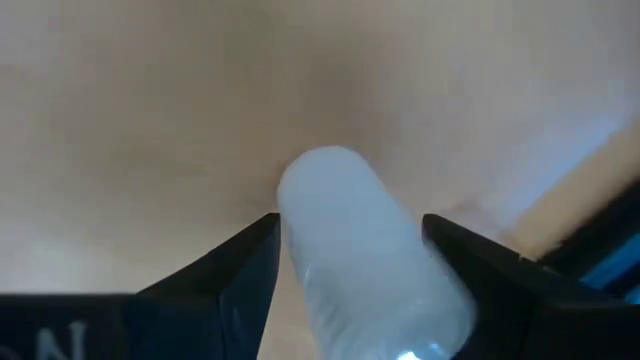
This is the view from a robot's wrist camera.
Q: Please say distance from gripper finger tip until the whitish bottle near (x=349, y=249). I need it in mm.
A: 23 millimeters.
